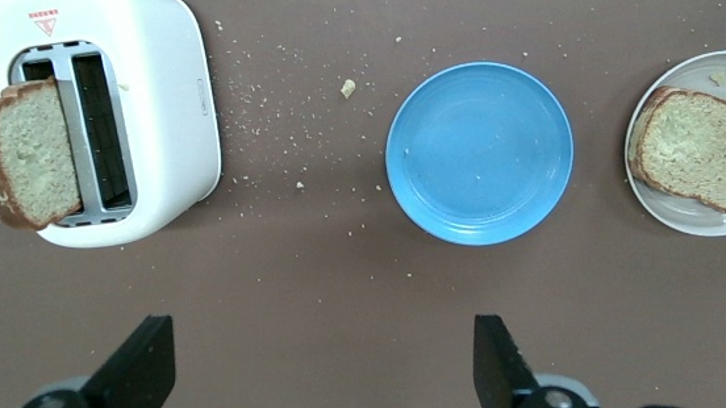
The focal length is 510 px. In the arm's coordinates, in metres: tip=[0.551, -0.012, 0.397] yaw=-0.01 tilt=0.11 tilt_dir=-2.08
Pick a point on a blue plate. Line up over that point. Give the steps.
Blue plate: at (480, 137)
Where the gripper would land: (367, 123)
Gap right in the image ≈ 0.123 m
Gap up in the image ≈ -0.016 m
Image right, in the arm's axes = (cos(yaw), sin(yaw)) = (cos(-0.01), sin(-0.01)) = (1.000, -0.010)
Image up, in the arm's axes = (-sin(yaw), cos(yaw)) = (0.010, 1.000)
Move = gap right × image right + gap up × image up = 0.123 × (1.000, -0.010) + (-0.016) × (0.010, 1.000) = (0.123, -0.017) m
Goal = tip + move = (0.551, -0.012) + (0.123, -0.017) = (0.674, -0.029) m
Length of the move = √(0.123² + (-0.017)²) = 0.124 m
Already lined up (within 0.02 m)? 0.124 ≥ 0.02, so no
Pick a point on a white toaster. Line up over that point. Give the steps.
White toaster: at (121, 48)
Where the gripper would land: (367, 123)
Gap right in the image ≈ -0.186 m
Gap up in the image ≈ 0.089 m
Image right, in the arm's axes = (cos(yaw), sin(yaw)) = (cos(-0.01), sin(-0.01)) = (1.000, -0.010)
Image up, in the arm's axes = (-sin(yaw), cos(yaw)) = (0.010, 1.000)
Move = gap right × image right + gap up × image up = -0.186 × (1.000, -0.010) + 0.089 × (0.010, 1.000) = (-0.185, 0.091) m
Goal = tip + move = (0.551, -0.012) + (-0.185, 0.091) = (0.366, 0.079) m
Length of the move = √((-0.185)² + 0.091²) = 0.206 m
Already lined up (within 0.02 m)? 0.206 ≥ 0.02, so no
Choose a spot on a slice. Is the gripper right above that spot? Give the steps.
Slice: at (21, 157)
Where the gripper would land: (367, 123)
Gap right in the image ≈ -0.239 m
Gap up in the image ≈ 0.015 m (as if seen from straight overhead; perspective puts the point's pixel below the landing spot)
Image right, in the arm's axes = (cos(yaw), sin(yaw)) = (cos(-0.01), sin(-0.01)) = (1.000, -0.010)
Image up, in the arm's axes = (-sin(yaw), cos(yaw)) = (0.010, 1.000)
Move = gap right × image right + gap up × image up = -0.239 × (1.000, -0.010) + 0.015 × (0.010, 1.000) = (-0.239, 0.017) m
Goal = tip + move = (0.551, -0.012) + (-0.239, 0.017) = (0.312, 0.005) m
Length of the move = √((-0.239)² + 0.017²) = 0.240 m
Lined up (within 0.02 m)? 0.240 ≥ 0.02, so no
